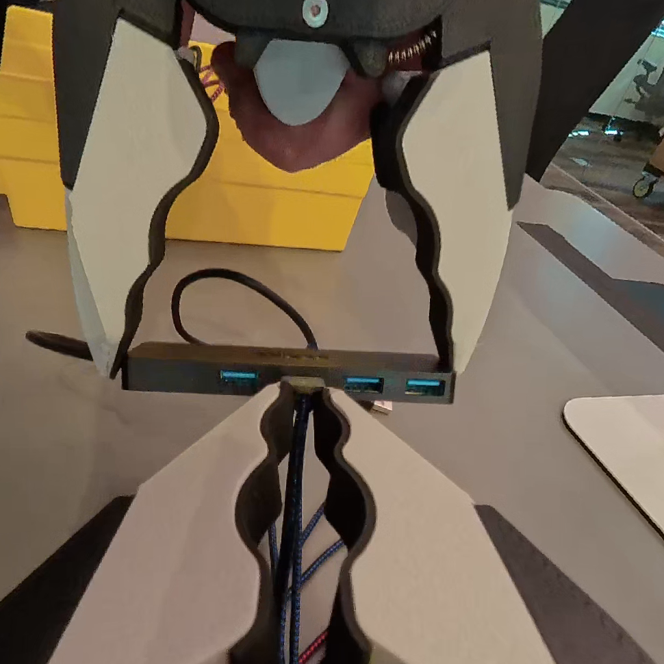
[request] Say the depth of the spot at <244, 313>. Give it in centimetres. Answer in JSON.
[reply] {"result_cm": 40}
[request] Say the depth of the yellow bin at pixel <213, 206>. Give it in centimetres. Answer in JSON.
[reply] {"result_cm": 46}
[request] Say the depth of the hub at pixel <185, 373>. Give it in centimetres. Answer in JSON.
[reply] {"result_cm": 17}
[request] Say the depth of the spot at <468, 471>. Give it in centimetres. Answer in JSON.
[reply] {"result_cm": 31}
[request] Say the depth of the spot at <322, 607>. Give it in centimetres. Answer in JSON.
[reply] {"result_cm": 21}
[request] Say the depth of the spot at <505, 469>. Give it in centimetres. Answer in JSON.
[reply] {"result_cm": 32}
